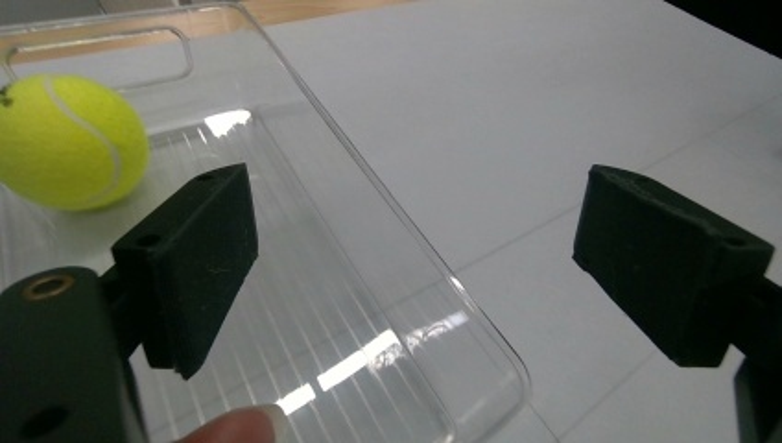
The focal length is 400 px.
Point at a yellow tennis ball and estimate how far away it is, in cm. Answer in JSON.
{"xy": [67, 139], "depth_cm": 18.1}
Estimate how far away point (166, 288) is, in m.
0.067
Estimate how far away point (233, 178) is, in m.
0.091
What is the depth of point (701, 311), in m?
0.070
